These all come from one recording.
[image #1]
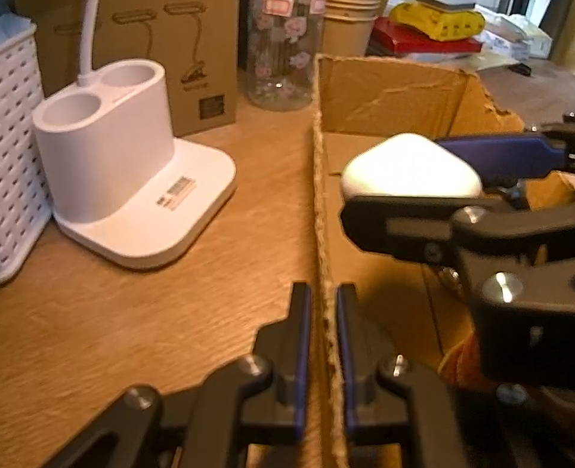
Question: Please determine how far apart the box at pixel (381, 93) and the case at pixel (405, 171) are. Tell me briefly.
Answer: Somewhere around 163mm.

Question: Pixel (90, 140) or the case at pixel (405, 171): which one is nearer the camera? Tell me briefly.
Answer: The nearer one is the case at pixel (405, 171).

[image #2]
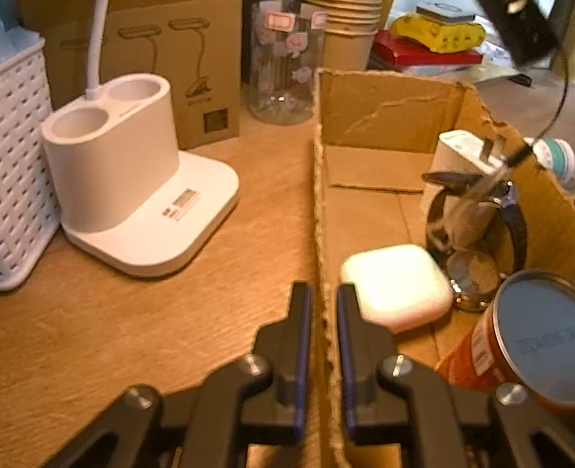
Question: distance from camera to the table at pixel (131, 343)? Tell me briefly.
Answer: Close to 161mm.

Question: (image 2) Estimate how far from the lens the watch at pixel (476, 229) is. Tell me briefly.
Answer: That's 203mm.

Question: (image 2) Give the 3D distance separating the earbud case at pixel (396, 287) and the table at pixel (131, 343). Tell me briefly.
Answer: About 128mm.

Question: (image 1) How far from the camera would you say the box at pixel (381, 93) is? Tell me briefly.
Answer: It's roughly 253mm from the lens.

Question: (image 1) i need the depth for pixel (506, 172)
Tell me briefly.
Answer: It's 123mm away.

